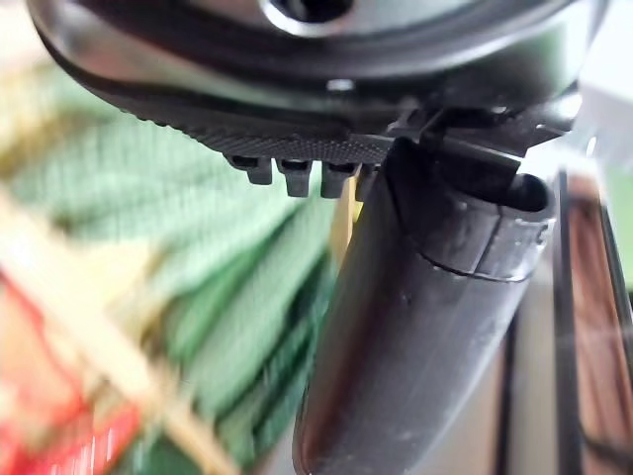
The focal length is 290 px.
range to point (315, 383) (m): 0.072
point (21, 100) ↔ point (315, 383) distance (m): 0.206
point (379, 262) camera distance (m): 0.052
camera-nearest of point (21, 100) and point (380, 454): point (380, 454)
